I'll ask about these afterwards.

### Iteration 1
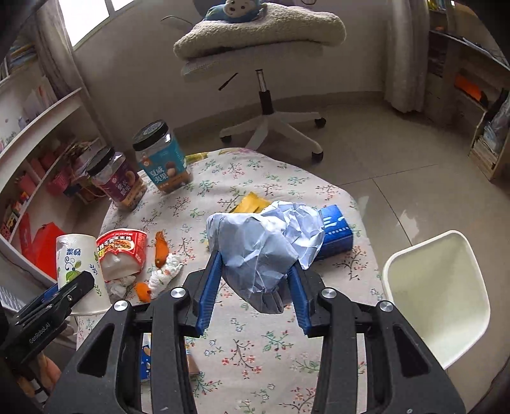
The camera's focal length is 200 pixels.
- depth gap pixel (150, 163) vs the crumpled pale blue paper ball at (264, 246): 11 inches
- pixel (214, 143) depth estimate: 43 inches
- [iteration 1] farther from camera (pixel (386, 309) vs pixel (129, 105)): pixel (129, 105)

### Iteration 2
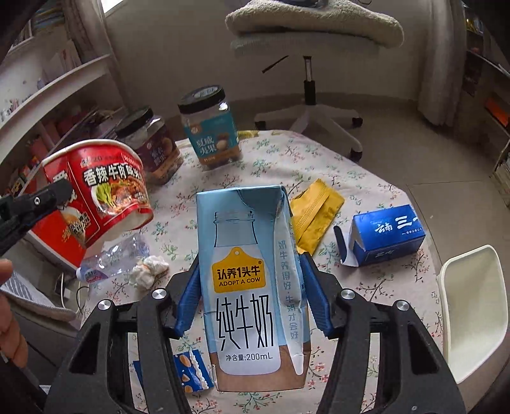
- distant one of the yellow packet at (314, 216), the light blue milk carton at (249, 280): the yellow packet

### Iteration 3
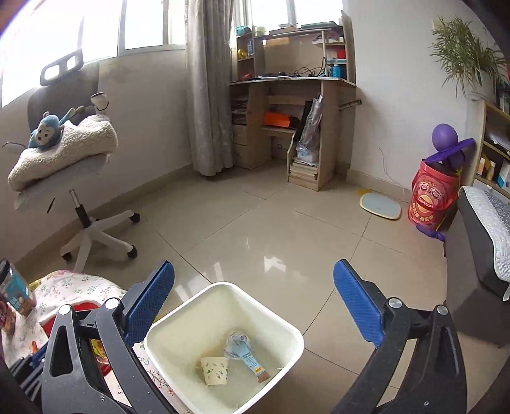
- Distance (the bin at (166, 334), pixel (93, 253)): 34 inches

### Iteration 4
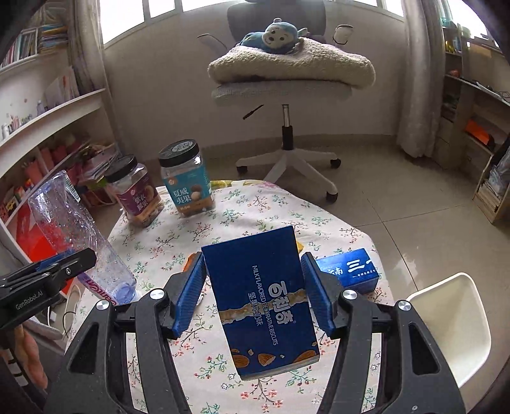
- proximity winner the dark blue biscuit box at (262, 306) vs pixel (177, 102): the dark blue biscuit box at (262, 306)
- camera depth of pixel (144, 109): 42 inches
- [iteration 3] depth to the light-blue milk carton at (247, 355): 14 inches

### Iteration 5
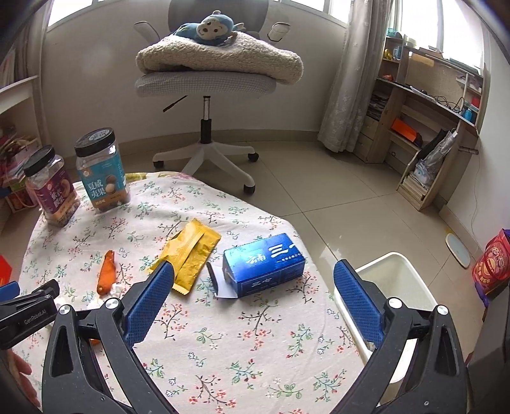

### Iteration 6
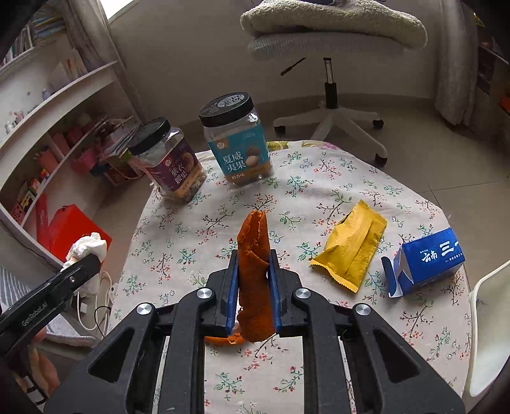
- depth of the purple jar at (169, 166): 13 inches
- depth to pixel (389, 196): 12 inches
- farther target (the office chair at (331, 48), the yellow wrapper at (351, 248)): the office chair
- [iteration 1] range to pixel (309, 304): 3 inches
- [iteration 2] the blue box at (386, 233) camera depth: 8 inches
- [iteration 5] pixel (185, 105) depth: 41 inches
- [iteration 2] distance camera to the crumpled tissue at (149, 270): 10 inches
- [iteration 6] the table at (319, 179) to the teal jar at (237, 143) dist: 6 inches
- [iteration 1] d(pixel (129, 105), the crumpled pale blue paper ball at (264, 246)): 56 inches
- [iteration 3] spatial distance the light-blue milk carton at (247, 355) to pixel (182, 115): 61 inches
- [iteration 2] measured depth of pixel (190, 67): 37 inches
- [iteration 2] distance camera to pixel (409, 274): 8 inches
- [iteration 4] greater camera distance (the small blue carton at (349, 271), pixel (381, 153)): pixel (381, 153)
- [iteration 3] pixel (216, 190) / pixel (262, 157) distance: 23 inches
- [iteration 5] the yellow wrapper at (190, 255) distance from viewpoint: 11 inches
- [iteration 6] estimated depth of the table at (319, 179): 13 inches
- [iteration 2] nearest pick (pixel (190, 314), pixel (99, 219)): pixel (190, 314)
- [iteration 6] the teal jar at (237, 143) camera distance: 12 inches
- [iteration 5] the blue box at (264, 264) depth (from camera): 10 inches
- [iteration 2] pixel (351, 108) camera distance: 41 inches
